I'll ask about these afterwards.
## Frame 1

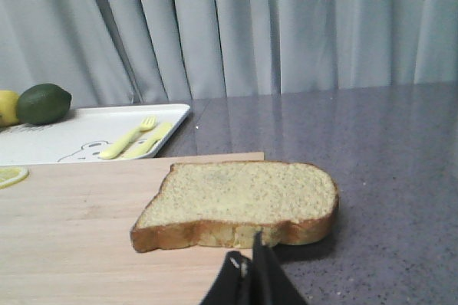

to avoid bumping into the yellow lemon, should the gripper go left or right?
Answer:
Right.
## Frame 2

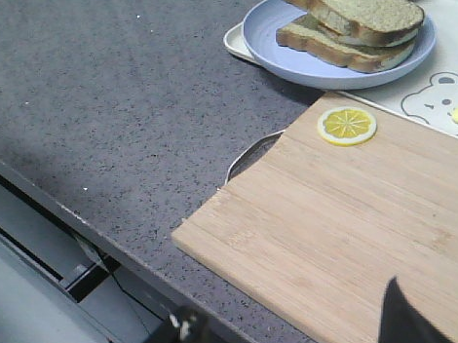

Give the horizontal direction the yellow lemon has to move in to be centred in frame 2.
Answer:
Left.
